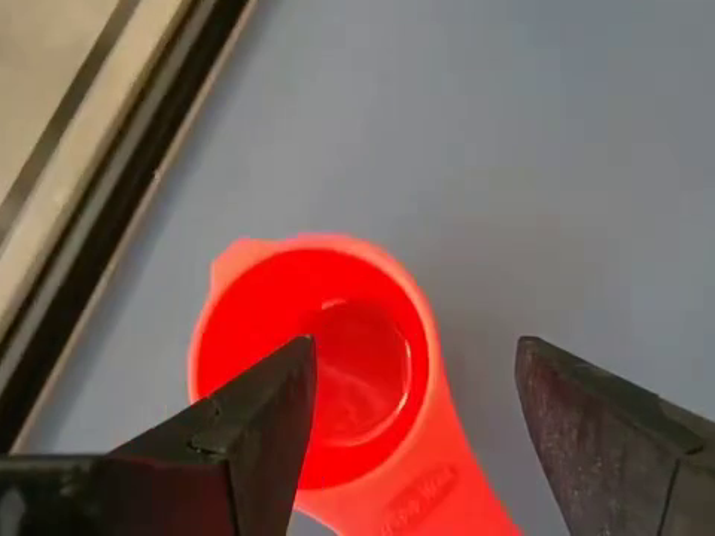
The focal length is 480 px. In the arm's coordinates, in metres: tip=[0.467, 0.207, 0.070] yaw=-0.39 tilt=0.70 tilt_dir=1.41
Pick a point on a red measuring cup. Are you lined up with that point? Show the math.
Red measuring cup: at (393, 483)
Going straight down, the gripper lands at: (427, 370)
Error right in the picture ≈ -0.010 m
Error up in the picture ≈ -0.029 m
Picture right, in the arm's axes = (cos(yaw), sin(yaw)) = (cos(-0.39), sin(-0.39)) = (0.925, -0.380)
Picture up, in the arm's axes = (-sin(yaw), cos(yaw)) = (0.380, 0.925)
Move = error right × picture right + error up × picture up = -0.010 × (0.925, -0.380) + (-0.029) × (0.380, 0.925) = (-0.020, -0.023) m
Goal = tip + move = (0.467, 0.207) + (-0.020, -0.023) = (0.447, 0.184) m
Length of the move = √((-0.020)² + (-0.023)²) = 0.030 m
Lined up (within 0.02 m)? 0.030 ≥ 0.02, so no
